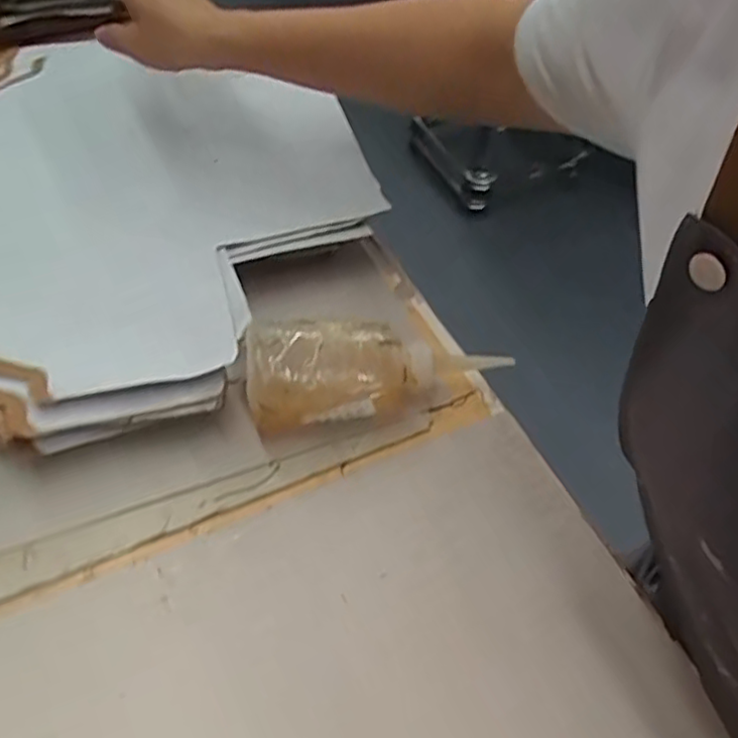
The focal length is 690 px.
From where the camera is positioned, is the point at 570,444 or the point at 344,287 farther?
the point at 570,444

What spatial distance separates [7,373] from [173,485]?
0.123 meters

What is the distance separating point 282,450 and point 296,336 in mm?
75

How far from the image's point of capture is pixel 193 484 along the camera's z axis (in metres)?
0.422

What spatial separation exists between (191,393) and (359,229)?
17.0cm

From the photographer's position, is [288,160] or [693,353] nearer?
[693,353]

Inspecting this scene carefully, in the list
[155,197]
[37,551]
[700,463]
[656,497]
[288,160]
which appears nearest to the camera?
[700,463]

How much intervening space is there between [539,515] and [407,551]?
0.273ft

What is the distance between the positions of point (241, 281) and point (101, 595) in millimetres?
221

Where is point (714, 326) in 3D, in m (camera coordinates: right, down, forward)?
(0.130, -0.016, 0.261)

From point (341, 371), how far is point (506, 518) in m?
0.131

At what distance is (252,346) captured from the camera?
1.342ft

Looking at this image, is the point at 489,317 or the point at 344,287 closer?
the point at 344,287

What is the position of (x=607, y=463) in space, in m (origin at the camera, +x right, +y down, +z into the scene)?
(0.577, 0.228, 1.676)

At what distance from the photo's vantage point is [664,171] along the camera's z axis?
0.311 metres

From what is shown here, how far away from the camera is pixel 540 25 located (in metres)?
0.381

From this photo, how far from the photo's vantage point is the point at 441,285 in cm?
154.2

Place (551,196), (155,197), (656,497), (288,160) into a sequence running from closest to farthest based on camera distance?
(656,497) < (155,197) < (288,160) < (551,196)

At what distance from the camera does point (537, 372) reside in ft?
5.476

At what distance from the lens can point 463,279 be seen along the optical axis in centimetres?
154.7

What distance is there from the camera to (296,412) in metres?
0.418

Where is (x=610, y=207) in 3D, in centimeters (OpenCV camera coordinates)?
(56.3, -37.7, 161.4)

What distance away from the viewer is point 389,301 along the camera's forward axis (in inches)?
20.86
